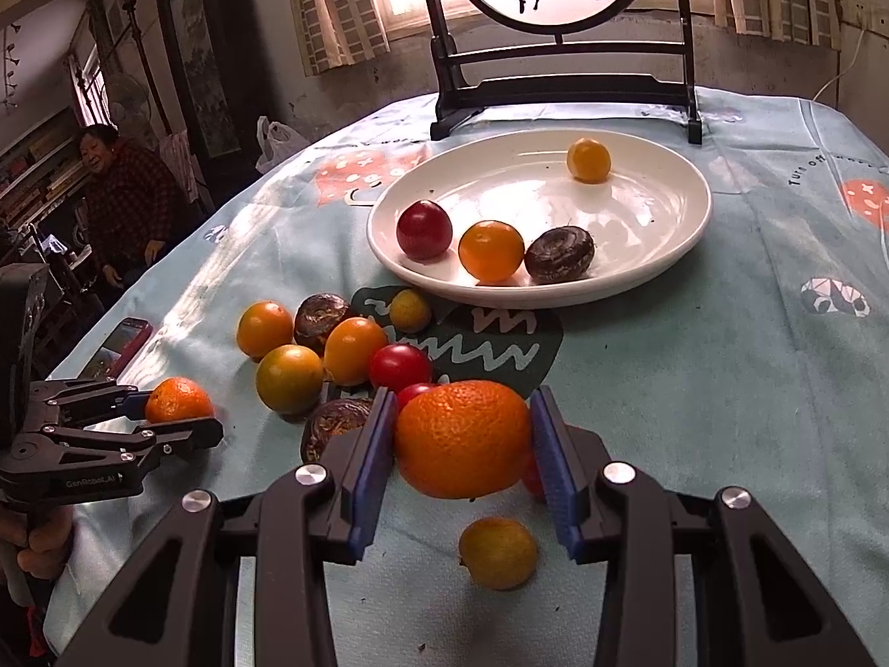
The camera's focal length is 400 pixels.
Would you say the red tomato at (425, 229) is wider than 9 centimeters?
No
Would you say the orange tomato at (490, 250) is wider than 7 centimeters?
No
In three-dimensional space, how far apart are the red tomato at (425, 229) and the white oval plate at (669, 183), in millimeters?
They're about 199 millimeters apart.
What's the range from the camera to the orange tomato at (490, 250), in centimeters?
Roughly 23.2 centimeters.
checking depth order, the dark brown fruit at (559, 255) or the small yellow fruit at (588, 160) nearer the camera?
That would be the dark brown fruit.
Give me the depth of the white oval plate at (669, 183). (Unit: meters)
Approximately 0.289 meters.
